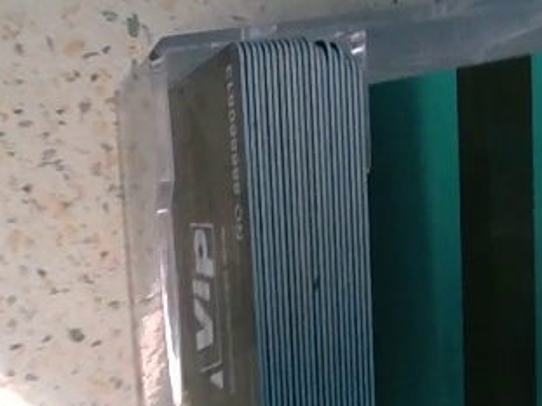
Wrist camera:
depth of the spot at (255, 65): 103 mm.
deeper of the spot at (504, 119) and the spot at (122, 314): The spot at (122, 314).
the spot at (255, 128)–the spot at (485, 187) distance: 38 mm.
